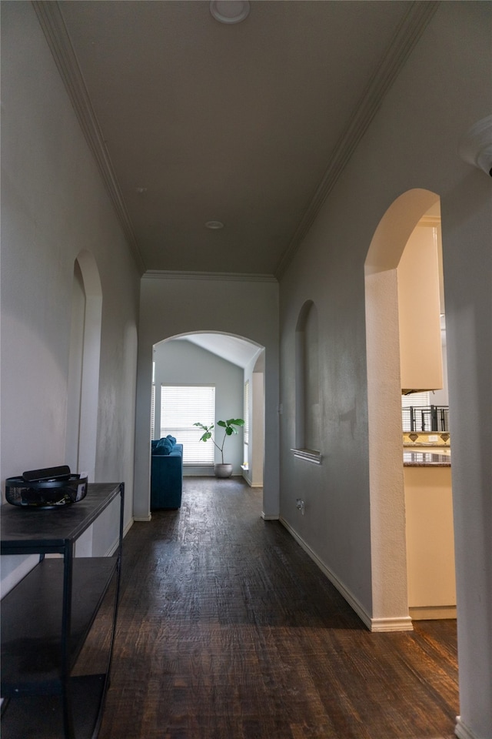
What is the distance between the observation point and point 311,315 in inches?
185

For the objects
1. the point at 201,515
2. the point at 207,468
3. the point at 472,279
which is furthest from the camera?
the point at 207,468

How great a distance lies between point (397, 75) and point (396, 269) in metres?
0.99

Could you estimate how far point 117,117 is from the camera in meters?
2.88

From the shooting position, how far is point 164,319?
18.9 feet

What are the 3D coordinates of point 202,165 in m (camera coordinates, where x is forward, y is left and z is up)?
(3.46, 0.31, 1.44)

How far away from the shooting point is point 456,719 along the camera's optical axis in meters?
1.82

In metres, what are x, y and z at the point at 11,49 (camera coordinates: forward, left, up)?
(1.80, 0.86, 1.17)

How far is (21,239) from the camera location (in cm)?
190

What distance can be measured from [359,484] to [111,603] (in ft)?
5.46

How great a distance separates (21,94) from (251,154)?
173cm

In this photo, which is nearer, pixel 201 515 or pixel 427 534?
pixel 427 534

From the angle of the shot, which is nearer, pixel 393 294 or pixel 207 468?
pixel 393 294

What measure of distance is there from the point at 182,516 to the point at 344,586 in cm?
304

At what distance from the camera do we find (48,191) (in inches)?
88.3

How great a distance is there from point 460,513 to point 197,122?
2566mm

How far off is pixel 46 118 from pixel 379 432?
2.30 metres

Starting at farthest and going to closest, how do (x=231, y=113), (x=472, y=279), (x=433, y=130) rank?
(x=231, y=113)
(x=433, y=130)
(x=472, y=279)

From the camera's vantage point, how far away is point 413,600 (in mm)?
2762

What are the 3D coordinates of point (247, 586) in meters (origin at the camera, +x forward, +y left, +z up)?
(3.31, -0.01, -1.46)

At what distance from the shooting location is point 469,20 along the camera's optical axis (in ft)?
5.91

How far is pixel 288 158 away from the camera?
333 centimetres

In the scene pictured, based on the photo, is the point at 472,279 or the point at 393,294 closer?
the point at 472,279
